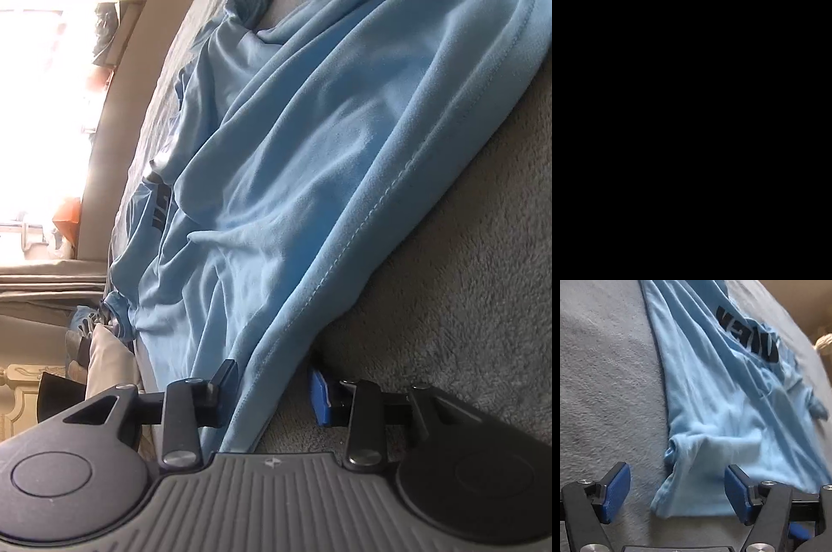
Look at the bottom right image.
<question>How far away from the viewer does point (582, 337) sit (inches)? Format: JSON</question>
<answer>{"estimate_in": 6.8}</answer>
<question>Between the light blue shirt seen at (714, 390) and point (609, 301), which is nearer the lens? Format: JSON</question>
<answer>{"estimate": "point (609, 301)"}</answer>
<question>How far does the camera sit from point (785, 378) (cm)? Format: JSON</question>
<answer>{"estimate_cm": 42.1}</answer>
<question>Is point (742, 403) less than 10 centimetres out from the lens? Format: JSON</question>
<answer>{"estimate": false}</answer>
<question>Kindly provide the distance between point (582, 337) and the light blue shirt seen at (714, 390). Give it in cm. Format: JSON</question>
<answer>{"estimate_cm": 13.9}</answer>
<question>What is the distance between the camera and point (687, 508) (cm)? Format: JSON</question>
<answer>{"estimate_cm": 17.7}</answer>
